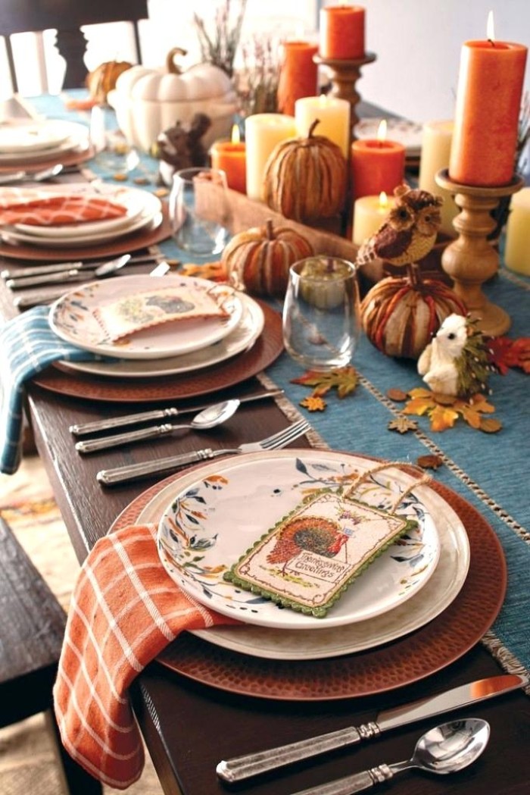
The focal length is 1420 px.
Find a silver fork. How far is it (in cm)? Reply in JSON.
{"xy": [201, 456], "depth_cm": 134.4}
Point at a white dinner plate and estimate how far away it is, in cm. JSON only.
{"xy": [358, 630], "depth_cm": 110.4}
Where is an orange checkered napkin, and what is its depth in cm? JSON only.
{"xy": [117, 649], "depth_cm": 110.4}
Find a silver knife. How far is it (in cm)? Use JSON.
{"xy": [155, 415], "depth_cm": 142.3}
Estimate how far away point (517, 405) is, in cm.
147.7
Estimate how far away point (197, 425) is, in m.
1.407
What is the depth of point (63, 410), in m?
1.458
